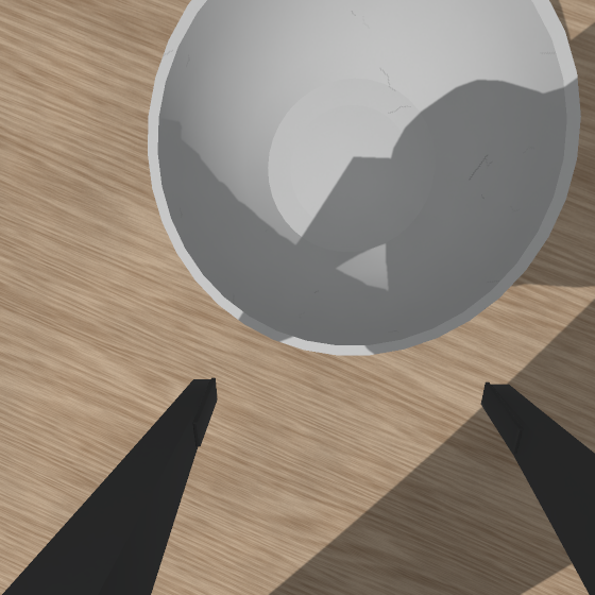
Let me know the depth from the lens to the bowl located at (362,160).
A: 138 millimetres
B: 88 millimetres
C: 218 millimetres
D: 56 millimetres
A
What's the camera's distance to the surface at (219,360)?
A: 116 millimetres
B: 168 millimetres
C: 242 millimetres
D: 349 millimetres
B
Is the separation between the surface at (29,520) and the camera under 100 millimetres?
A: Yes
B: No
B
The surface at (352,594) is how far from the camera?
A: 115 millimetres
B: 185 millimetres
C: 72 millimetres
B
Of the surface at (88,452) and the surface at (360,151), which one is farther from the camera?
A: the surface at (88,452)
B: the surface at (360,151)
A
